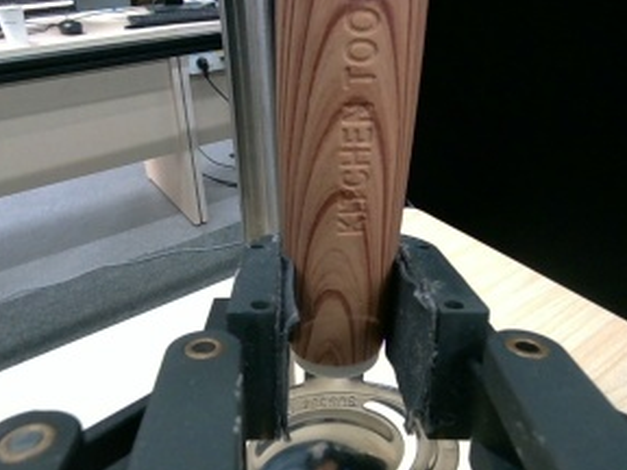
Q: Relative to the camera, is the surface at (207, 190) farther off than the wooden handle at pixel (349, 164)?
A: yes
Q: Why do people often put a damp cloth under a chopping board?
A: It stops the board from sliding around while they cut.
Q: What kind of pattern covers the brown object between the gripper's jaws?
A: It has a wood-grain pattern of dark curving lines.
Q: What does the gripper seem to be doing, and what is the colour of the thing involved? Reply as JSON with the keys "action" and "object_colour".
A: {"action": "gripping", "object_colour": "brown"}
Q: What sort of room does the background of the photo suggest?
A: It looks like an office or lab, with a desk, a computer mouse and cables in the background.
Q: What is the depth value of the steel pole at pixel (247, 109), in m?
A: Looks like 0.16 m.
